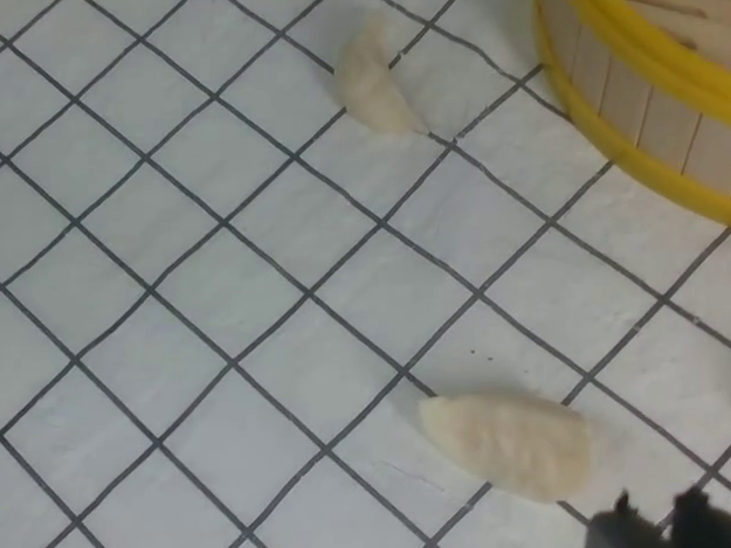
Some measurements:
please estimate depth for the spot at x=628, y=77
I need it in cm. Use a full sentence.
The spot at x=628, y=77 appears at a camera distance of 37.0cm.

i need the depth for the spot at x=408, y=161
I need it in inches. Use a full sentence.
From the lens, the spot at x=408, y=161 is about 16.4in away.

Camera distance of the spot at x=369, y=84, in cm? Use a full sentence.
The range from the camera to the spot at x=369, y=84 is 43.4cm.

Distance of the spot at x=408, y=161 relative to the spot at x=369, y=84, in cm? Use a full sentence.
The Euclidean distance from the spot at x=369, y=84 to the spot at x=408, y=161 measures 4.0cm.

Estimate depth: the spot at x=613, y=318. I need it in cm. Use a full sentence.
Along the camera's viewing axis, the spot at x=613, y=318 is 38.1cm out.

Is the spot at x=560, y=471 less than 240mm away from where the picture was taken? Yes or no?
No.

